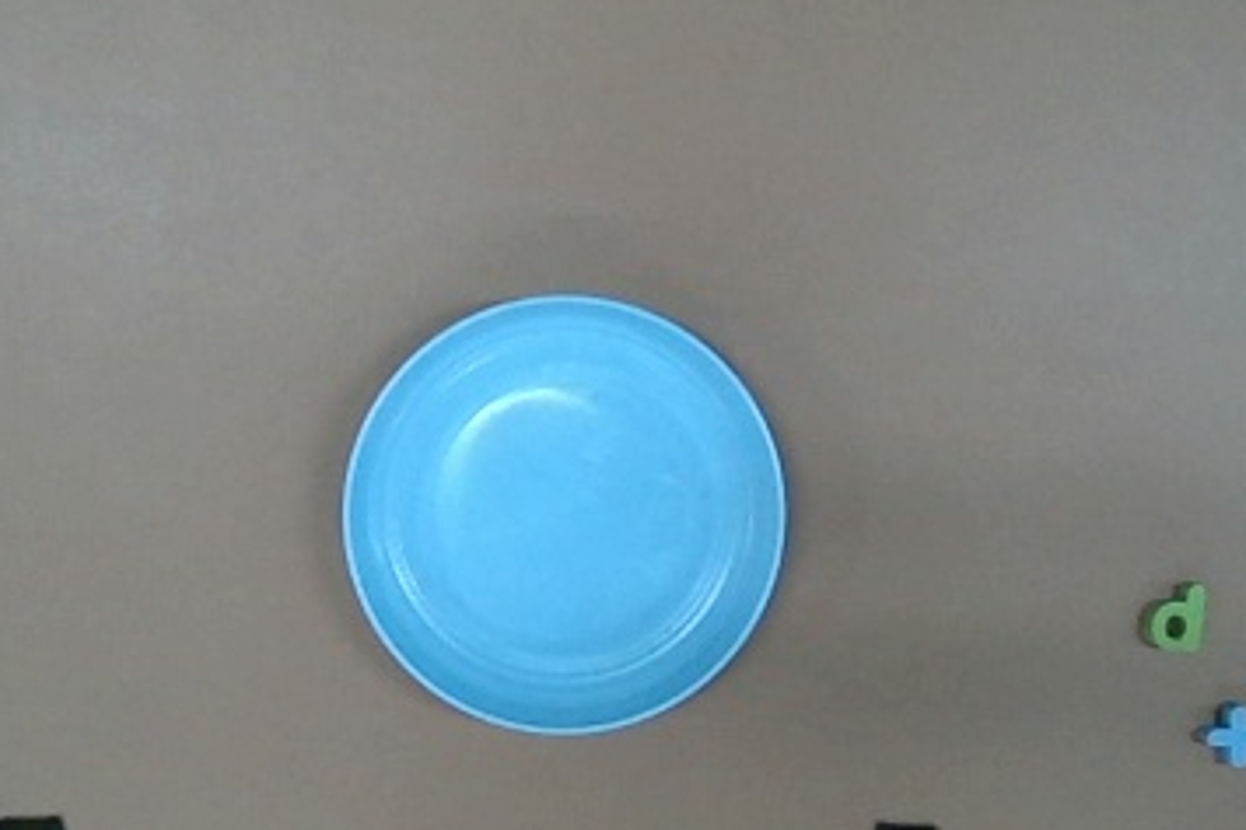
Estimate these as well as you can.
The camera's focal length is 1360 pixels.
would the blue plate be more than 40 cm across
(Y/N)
N.

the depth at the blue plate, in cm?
The blue plate has a depth from the camera of 63.4 cm.

